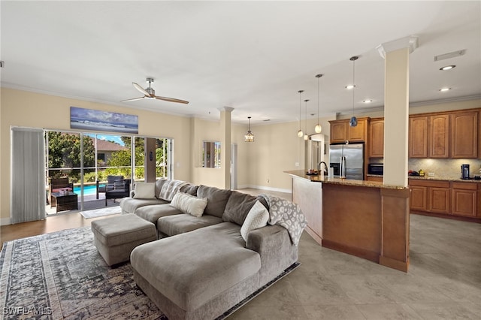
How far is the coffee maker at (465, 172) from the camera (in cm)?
492.2
